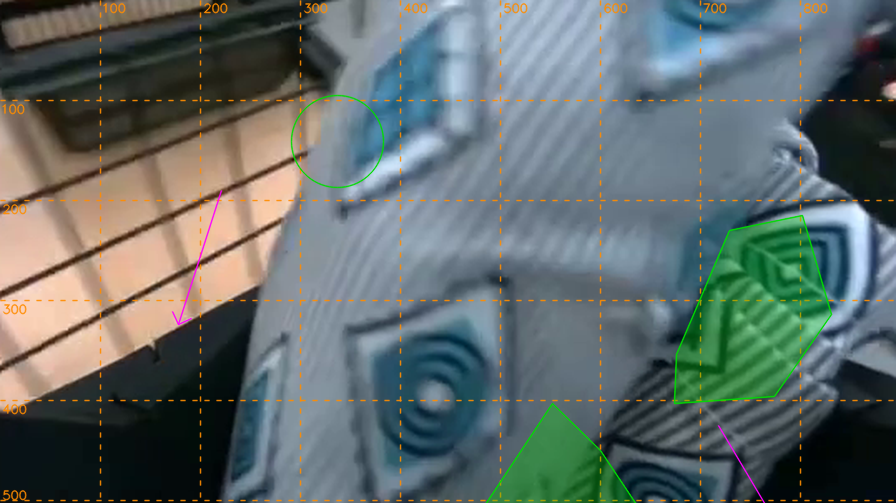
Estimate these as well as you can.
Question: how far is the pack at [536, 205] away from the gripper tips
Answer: About 6.1 cm.

